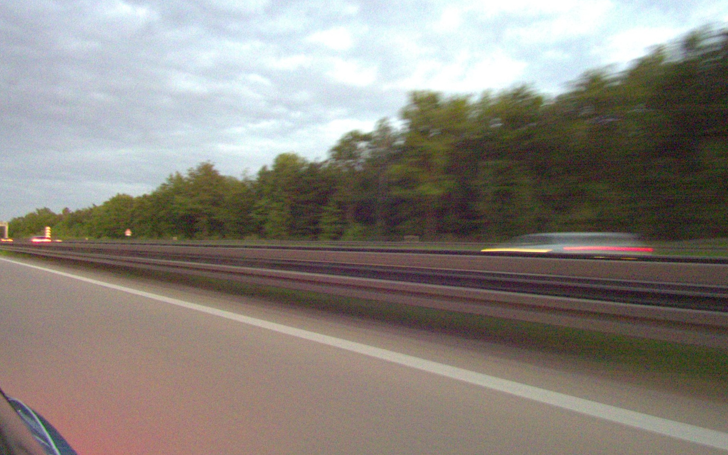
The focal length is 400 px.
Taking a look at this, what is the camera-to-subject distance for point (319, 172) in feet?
222

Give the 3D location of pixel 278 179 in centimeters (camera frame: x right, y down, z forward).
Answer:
(-1495, -829, 7097)

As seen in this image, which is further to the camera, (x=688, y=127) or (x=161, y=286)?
(x=688, y=127)

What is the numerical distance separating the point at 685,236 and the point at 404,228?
84.8ft

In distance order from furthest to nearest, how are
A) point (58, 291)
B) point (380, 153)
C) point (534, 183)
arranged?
point (380, 153)
point (534, 183)
point (58, 291)

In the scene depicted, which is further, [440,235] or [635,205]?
[440,235]

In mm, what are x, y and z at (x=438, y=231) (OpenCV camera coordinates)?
(9164, 467, 50012)

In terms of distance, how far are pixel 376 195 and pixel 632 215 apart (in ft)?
99.4

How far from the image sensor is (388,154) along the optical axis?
183 ft

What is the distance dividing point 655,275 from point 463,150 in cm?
4896

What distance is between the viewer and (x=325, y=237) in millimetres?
63009

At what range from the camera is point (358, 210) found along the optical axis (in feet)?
221

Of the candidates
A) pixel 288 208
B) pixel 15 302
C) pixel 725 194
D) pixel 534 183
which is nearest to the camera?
pixel 15 302

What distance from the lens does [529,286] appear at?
21.8 ft

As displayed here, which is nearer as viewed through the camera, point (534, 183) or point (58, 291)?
point (58, 291)

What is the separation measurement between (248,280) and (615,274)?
6676 mm

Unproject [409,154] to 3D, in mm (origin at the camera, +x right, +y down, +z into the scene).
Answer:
(5555, -8655, 49108)

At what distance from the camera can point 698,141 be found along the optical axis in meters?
37.0

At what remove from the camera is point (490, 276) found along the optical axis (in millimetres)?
7217

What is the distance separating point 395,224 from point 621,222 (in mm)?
26504

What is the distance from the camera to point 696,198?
29767 mm

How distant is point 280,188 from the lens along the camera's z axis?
69065 mm

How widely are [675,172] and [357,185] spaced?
1897 inches
